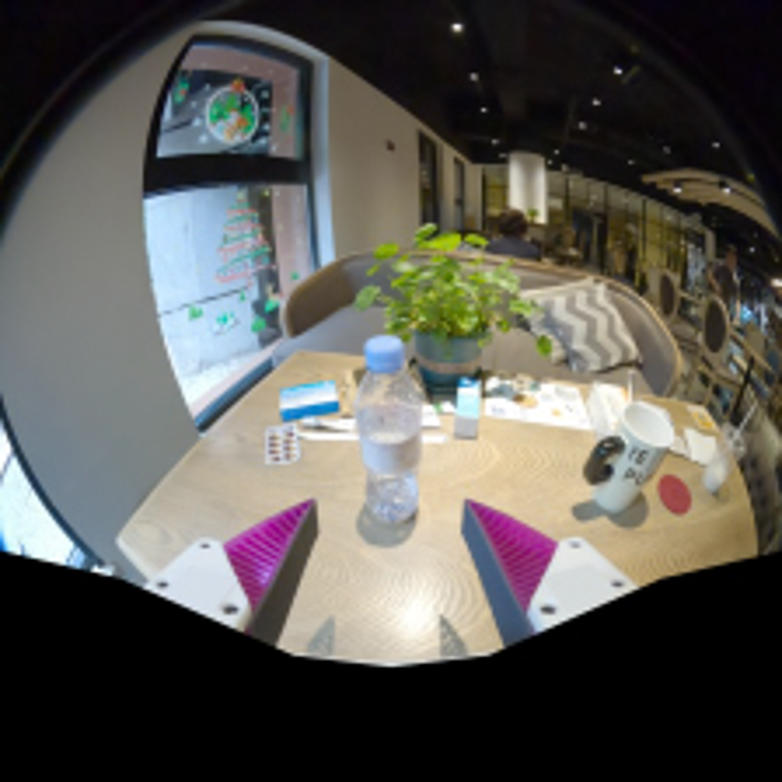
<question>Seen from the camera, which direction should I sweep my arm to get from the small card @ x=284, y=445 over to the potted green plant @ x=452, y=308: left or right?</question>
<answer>Right</answer>
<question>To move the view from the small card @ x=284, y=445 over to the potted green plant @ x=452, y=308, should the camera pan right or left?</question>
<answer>Right</answer>
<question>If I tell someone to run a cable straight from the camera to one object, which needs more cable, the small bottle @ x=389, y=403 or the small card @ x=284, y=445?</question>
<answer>The small card</answer>
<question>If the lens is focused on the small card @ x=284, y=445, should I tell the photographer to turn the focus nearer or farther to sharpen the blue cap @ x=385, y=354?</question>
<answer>Nearer</answer>
